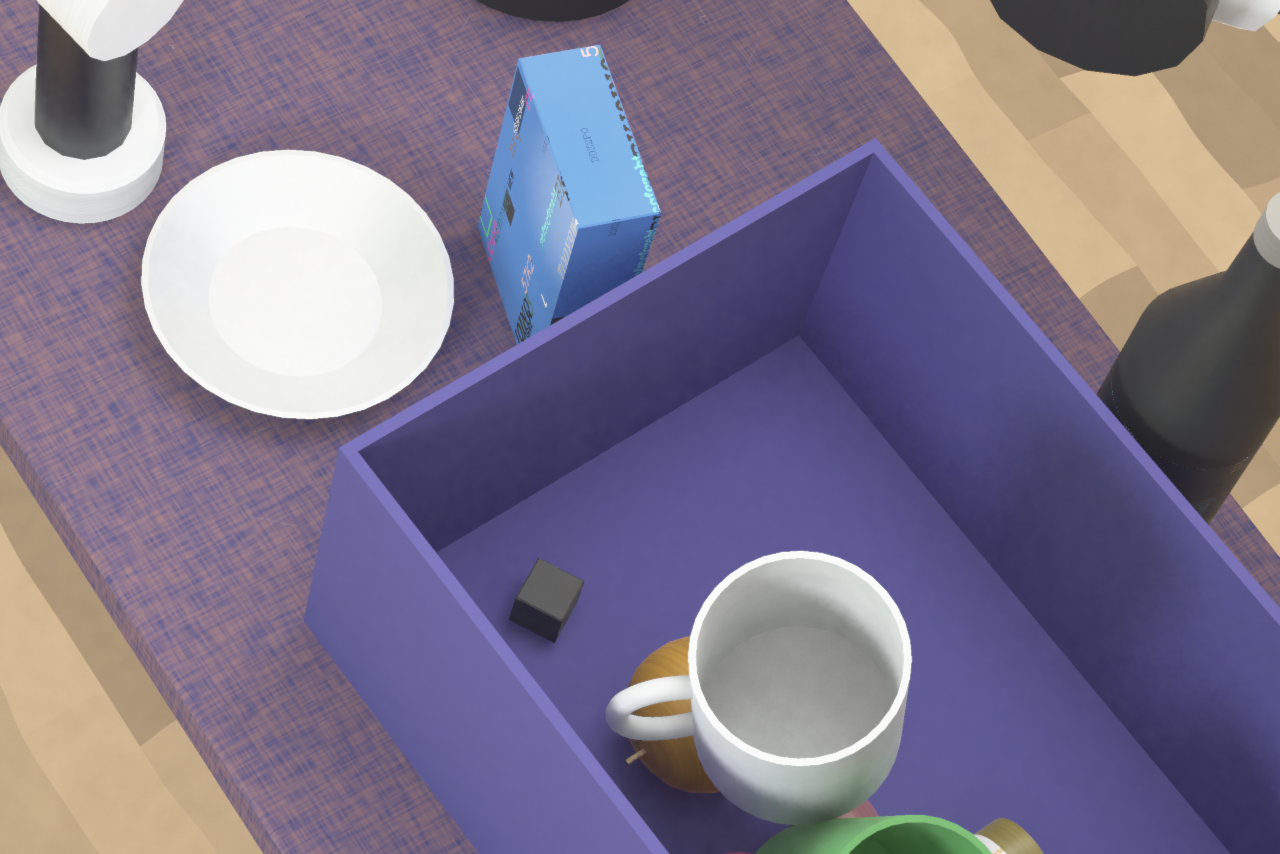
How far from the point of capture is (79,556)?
171.3 centimetres

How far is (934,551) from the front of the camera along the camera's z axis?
1768 mm

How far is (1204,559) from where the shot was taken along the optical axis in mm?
1610

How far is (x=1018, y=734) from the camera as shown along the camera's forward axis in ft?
5.670

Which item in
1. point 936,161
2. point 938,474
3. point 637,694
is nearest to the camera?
point 637,694

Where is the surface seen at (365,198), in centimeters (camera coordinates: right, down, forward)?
(-13.4, -11.2, 179.4)

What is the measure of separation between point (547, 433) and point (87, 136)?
0.265 metres

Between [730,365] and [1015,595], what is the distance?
0.580 feet

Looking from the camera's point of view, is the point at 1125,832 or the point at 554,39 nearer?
the point at 1125,832

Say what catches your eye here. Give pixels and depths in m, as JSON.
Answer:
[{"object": "box", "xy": [564, 192], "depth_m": 1.658}, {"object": "mug", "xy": [788, 688], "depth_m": 1.604}]

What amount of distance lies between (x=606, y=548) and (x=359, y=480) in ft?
0.715

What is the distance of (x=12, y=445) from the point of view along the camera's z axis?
5.667 feet

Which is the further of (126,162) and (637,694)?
(126,162)

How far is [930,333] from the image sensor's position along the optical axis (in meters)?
1.708

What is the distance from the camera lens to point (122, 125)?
5.732 ft

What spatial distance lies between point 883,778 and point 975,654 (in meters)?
0.172

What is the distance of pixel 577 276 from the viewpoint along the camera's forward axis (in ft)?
5.541

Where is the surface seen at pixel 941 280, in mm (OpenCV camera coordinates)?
(138, -67, 1676)
